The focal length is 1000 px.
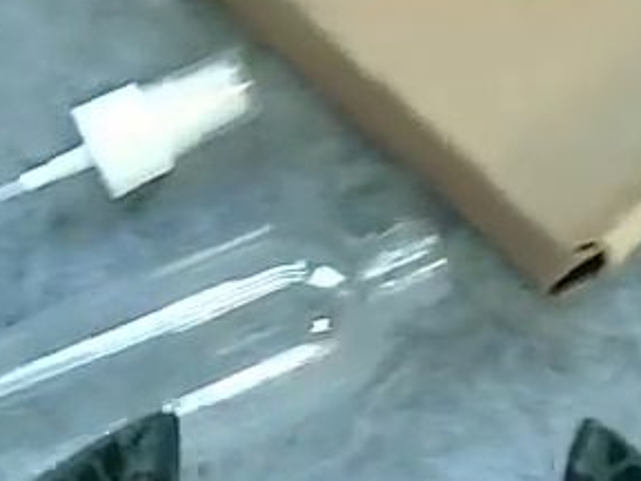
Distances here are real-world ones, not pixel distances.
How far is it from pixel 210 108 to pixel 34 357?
0.072 m

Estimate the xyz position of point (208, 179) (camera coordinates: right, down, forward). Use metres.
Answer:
(-0.028, -0.015, 0.245)

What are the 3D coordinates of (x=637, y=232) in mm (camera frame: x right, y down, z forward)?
(61, -1, 197)

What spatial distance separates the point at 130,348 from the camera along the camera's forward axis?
23.3cm

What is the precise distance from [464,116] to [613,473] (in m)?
0.144

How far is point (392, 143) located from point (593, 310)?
0.196 ft

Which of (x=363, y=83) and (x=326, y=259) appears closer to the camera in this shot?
(x=363, y=83)

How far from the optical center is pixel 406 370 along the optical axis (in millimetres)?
231

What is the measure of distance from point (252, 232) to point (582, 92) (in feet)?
0.286

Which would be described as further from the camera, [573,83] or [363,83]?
[573,83]

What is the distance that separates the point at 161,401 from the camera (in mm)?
230

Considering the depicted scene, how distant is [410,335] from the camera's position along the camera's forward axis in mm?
234

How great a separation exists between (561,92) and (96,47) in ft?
0.383

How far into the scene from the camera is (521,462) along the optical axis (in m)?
0.225

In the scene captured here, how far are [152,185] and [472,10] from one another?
92 mm

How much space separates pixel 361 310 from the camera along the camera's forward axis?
0.235 meters

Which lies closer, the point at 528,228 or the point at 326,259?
the point at 528,228

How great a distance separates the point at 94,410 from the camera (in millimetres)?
229

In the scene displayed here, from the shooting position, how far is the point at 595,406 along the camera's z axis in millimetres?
229

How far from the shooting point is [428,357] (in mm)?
232

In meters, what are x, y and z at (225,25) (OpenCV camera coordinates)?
(-0.024, -0.055, 0.257)
